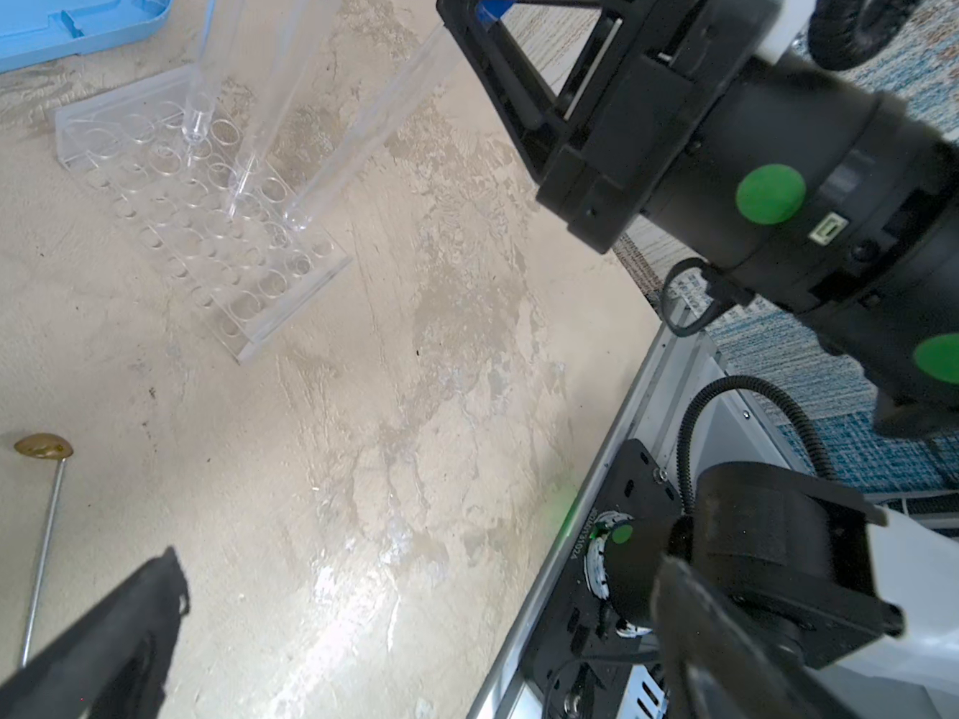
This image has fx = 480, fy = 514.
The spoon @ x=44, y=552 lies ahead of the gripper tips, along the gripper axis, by 0.07m.
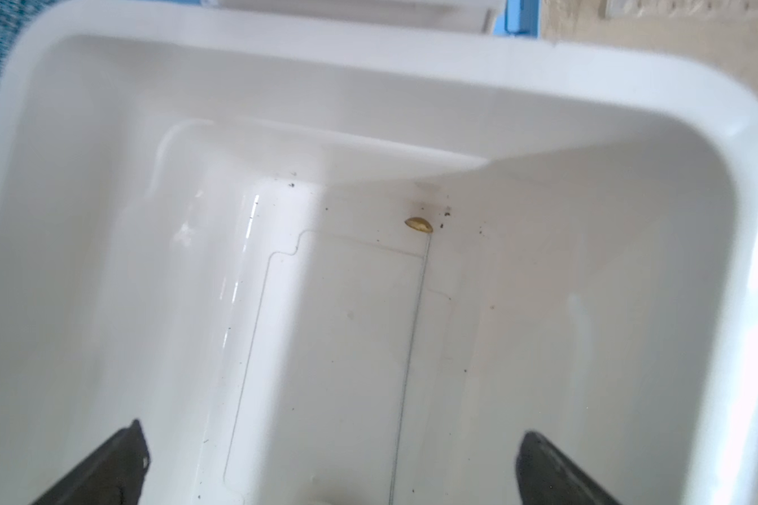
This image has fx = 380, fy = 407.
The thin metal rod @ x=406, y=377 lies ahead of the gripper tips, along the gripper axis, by 0.13m.
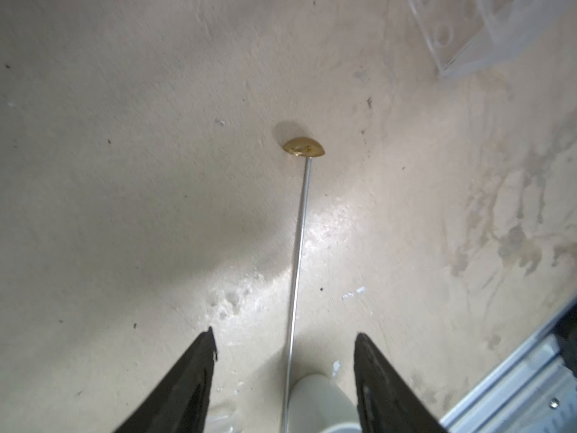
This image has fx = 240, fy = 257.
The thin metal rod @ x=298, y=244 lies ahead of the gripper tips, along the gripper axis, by 0.05m.
